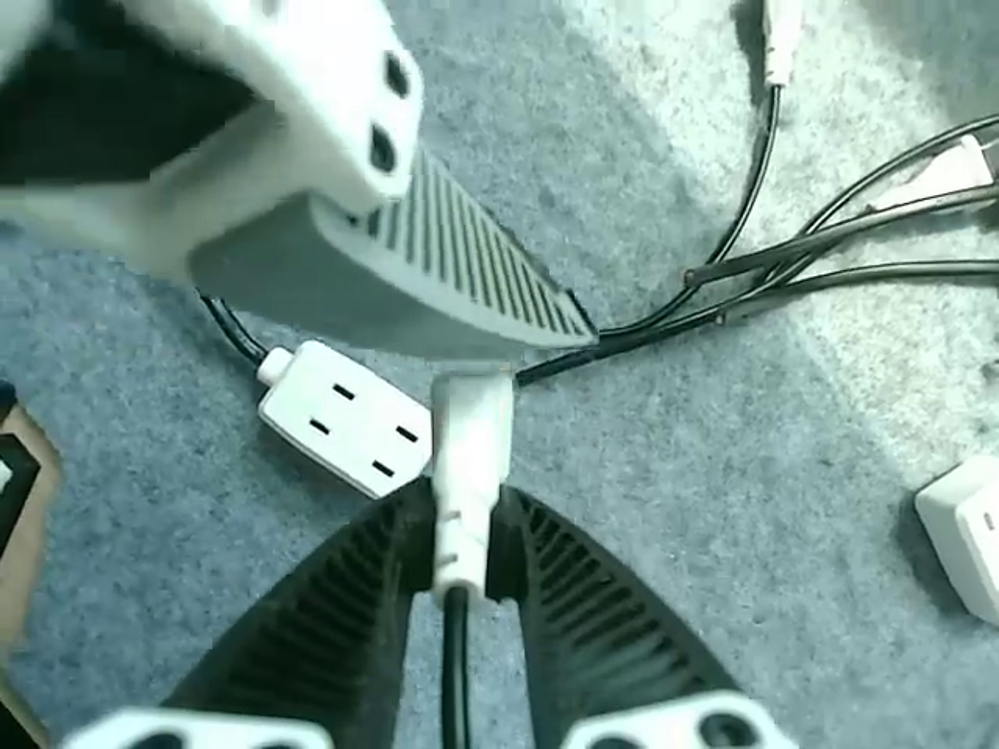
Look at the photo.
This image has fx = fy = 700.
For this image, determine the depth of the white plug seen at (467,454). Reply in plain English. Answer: 12.3 centimetres or so.
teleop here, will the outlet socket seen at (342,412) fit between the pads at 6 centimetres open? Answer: Yes
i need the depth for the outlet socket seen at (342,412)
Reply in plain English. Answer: 20.1 centimetres or so.
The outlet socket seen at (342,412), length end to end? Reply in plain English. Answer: 4.8 centimetres or so.
